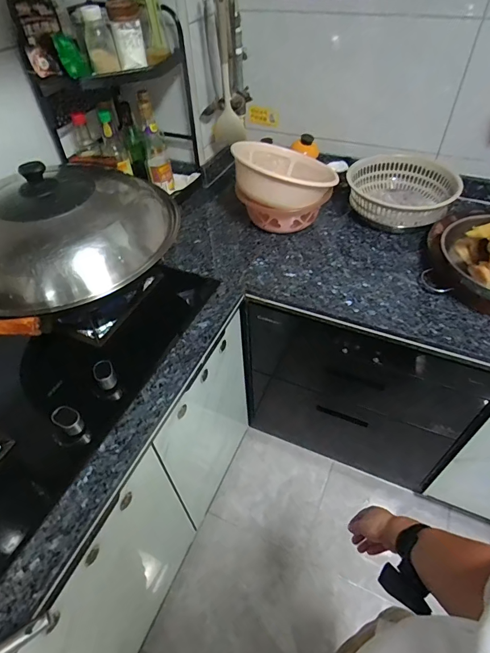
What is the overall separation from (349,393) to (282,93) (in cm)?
96.7

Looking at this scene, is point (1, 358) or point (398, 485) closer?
point (1, 358)

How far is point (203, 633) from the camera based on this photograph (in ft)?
3.729

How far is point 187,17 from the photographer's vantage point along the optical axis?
0.984 meters

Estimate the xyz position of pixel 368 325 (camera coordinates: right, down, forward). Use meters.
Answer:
(0.264, -0.002, 0.825)

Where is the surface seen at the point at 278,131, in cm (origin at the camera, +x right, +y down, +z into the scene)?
(11.2, -64.9, 127.8)

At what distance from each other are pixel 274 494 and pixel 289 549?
18.7 centimetres

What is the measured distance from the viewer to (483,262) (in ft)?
2.594

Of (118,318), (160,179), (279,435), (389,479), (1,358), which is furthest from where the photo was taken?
(279,435)

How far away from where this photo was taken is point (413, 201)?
1124 millimetres

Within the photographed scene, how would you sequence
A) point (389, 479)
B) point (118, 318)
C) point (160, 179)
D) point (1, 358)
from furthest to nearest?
point (389, 479)
point (160, 179)
point (1, 358)
point (118, 318)

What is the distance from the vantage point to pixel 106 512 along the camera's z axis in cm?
61.1

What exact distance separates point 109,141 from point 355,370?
3.035ft

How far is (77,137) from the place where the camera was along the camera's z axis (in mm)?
1044

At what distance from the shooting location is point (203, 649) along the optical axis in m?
1.115

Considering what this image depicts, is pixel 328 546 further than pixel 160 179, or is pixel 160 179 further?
pixel 328 546

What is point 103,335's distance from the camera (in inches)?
32.01

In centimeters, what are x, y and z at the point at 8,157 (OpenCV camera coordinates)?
(-56.2, -40.4, 91.5)

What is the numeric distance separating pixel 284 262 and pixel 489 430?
68.4 centimetres

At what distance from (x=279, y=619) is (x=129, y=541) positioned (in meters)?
0.506

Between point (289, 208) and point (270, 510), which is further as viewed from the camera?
point (270, 510)

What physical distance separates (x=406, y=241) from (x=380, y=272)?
0.155 m

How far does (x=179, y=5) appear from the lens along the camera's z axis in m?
0.946
